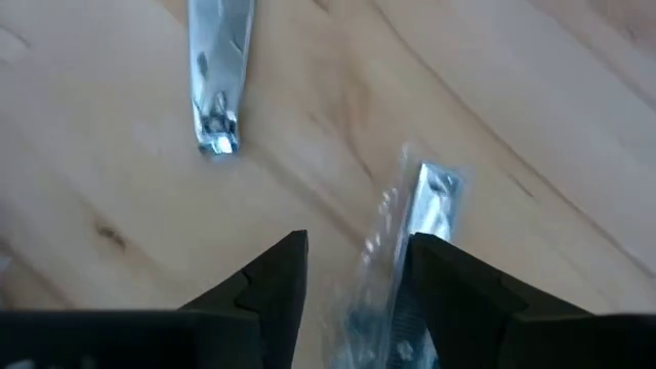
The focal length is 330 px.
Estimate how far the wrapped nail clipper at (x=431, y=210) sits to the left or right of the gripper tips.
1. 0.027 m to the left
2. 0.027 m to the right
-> 2
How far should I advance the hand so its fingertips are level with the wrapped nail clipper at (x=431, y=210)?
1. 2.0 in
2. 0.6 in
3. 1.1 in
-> 2
